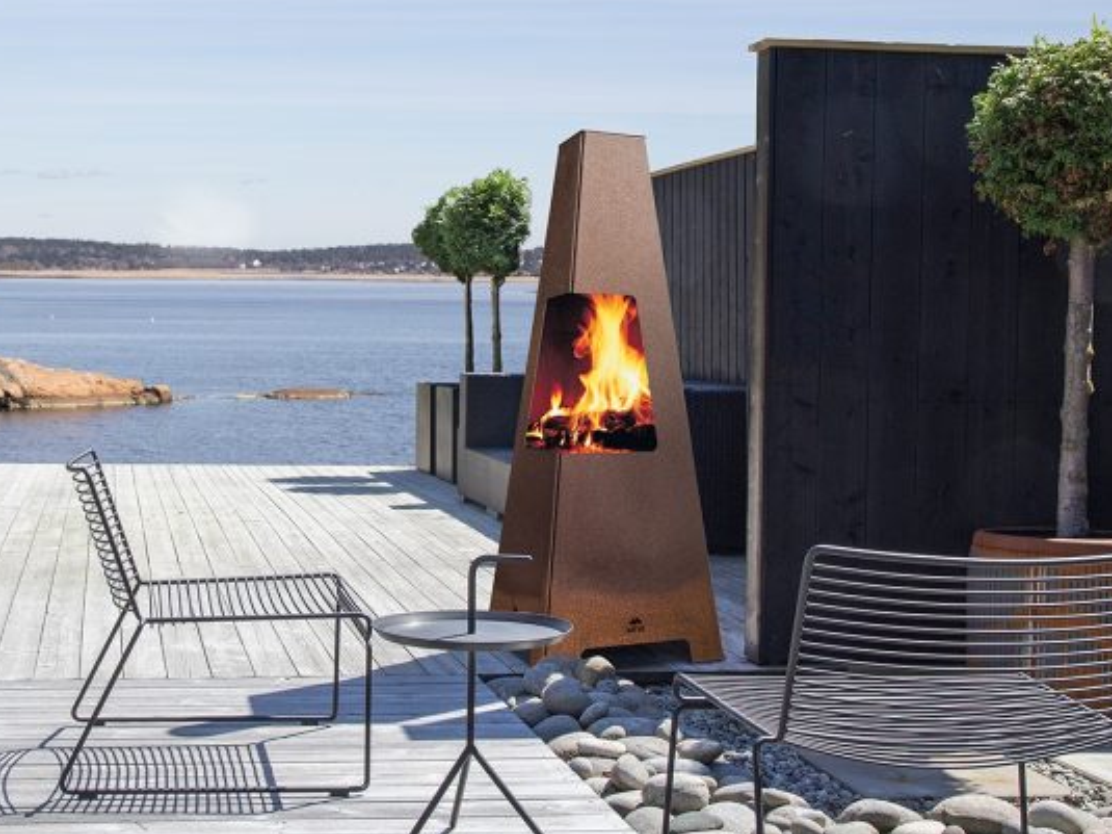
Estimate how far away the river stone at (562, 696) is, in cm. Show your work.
Edges: (539, 700), (592, 700)
Actual span: about 15.8 cm
Apparent span = 592 - 539 = 53 px
Focal length: about 1790 px
Distance = focal length * actual span / apparent span = 1790 * 15.8 / 53 = 533.6 cm
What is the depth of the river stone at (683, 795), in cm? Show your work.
Edges: (642, 789), (709, 796)
Actual span: about 16.4 cm
Apparent span = sqrt((709 - 642)^2 + (796 - 789)^2) = 67 px
Distance = focal length * actual span / apparent span = 1790 * 16.4 / 67 = 438.1 cm
